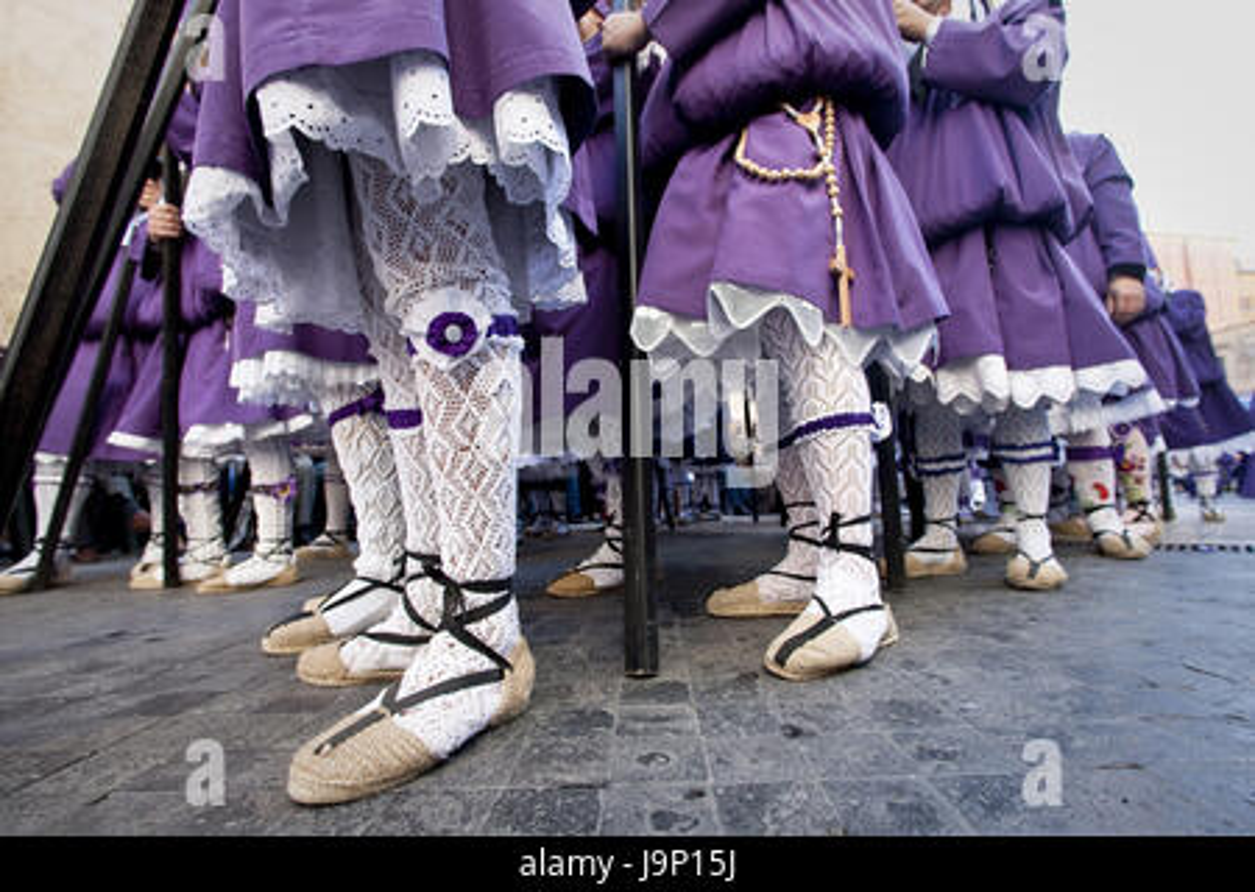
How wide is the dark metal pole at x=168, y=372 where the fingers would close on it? 0.051 m
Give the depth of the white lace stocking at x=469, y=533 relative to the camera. 0.813 m
